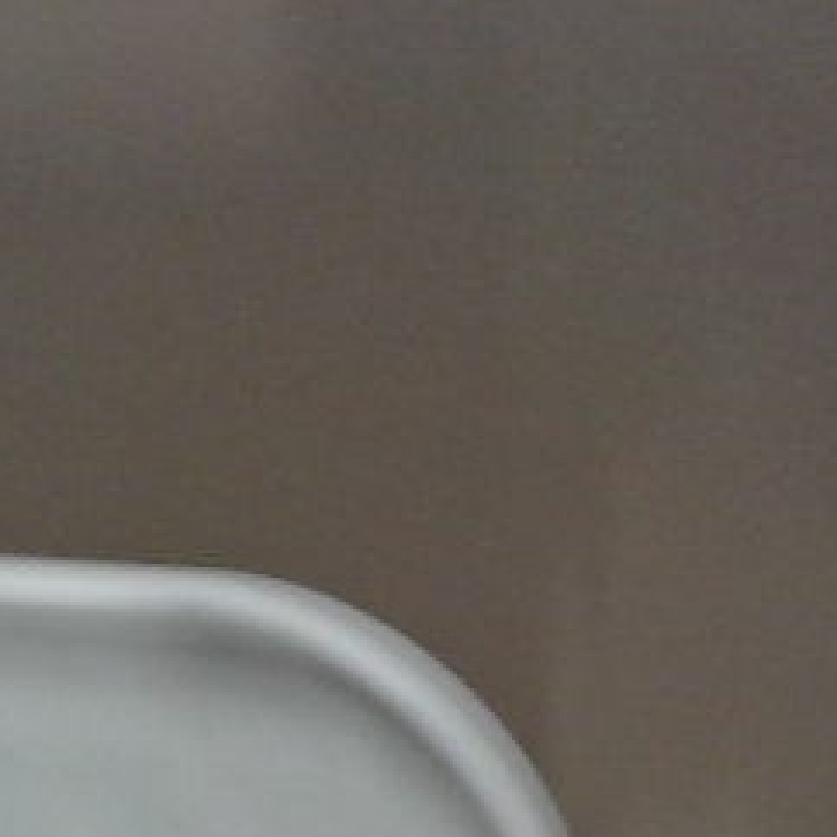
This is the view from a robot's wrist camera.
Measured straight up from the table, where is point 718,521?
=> Its height is 0 millimeters.
